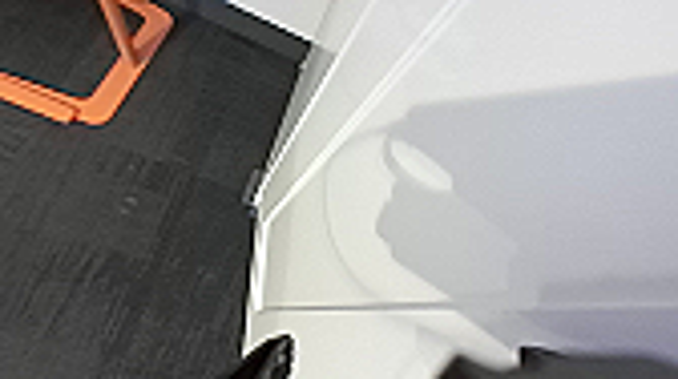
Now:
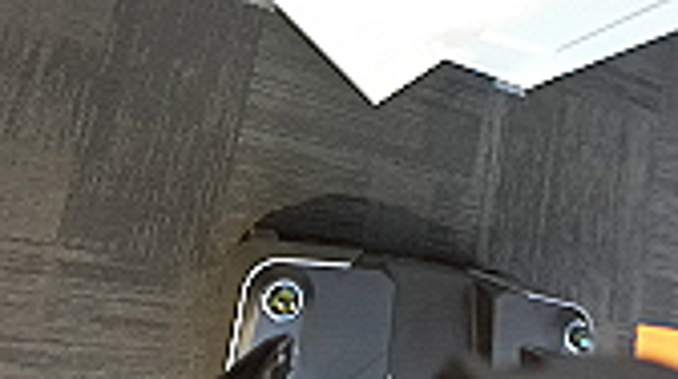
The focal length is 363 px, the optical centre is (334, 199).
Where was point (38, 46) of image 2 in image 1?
[94, 256]
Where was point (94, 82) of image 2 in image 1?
[131, 286]
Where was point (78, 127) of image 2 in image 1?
[109, 325]
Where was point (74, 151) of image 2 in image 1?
[100, 346]
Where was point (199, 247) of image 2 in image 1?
out of view
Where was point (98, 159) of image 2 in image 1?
[119, 354]
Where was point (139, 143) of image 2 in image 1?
[155, 340]
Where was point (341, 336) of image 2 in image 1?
out of view
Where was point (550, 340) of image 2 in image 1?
out of view
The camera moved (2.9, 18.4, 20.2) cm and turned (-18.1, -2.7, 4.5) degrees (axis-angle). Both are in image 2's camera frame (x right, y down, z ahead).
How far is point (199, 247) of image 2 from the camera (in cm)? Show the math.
In image 1: out of view, so can't triangulate
Depth ≈ 72.9 cm
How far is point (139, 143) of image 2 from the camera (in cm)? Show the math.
In image 1: (155, 340)
Lens distortion: small
With the camera's turn undone = (155, 340) rotated by (18.1, 2.7, -4.5) degrees = (194, 229)
Parallax in y = 229 − 143 = 86 px
Pixels from centre = 229 − 199 = 30 px
Depth = (focal length × move down − pixels from centre × move ahead) ÷ parallax = (363 × 18.4 − 30 × 20.2) ÷ 86 = (6679.2 − 606) ÷ 86 = 6073.2 ÷ 86 = 70.6 cm
